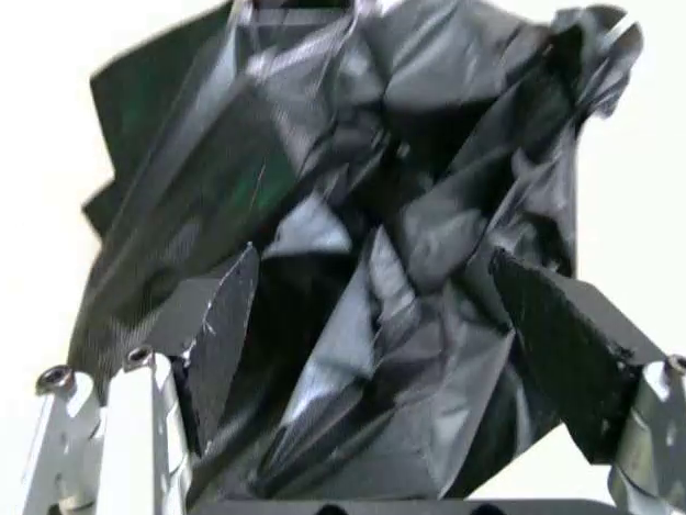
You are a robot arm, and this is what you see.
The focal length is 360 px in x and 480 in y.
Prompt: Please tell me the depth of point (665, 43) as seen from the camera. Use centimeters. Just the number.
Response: 30.0

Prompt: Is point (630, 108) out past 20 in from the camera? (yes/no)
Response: No

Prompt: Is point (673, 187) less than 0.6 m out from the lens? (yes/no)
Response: Yes

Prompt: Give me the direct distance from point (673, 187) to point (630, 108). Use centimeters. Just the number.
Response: 5.8

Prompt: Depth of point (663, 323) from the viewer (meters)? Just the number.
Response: 0.271

